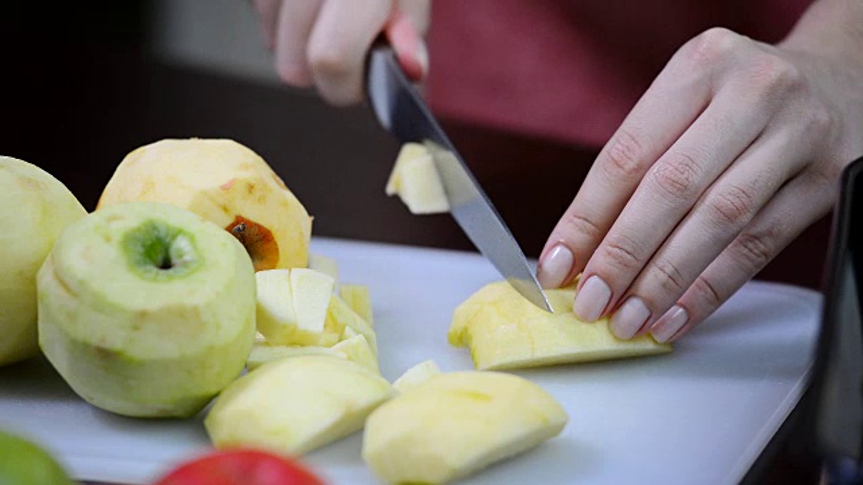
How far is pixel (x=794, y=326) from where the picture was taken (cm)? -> 65.6 cm
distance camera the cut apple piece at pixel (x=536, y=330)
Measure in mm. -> 597 mm
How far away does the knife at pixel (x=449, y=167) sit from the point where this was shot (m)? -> 0.646 m
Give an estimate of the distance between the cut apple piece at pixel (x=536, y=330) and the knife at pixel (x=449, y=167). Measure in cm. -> 7.8 cm
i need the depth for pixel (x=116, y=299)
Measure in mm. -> 516 mm
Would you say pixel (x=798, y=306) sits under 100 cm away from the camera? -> Yes
